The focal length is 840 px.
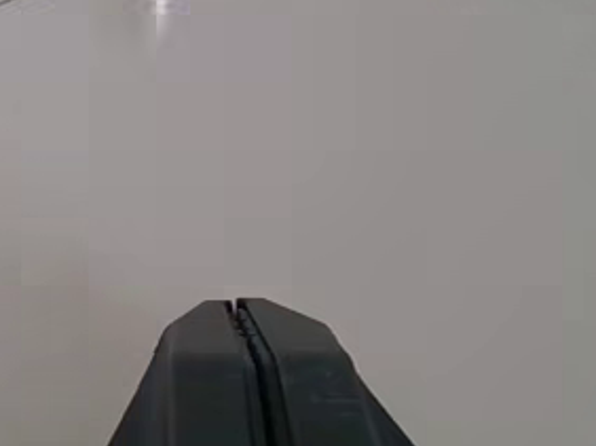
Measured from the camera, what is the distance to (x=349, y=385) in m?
0.073

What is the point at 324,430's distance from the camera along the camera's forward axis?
0.068 m

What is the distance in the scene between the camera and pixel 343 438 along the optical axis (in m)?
0.067

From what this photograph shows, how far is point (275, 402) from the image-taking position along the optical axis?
7.0cm

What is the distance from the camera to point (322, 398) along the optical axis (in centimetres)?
7.1

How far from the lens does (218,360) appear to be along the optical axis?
2.93 inches
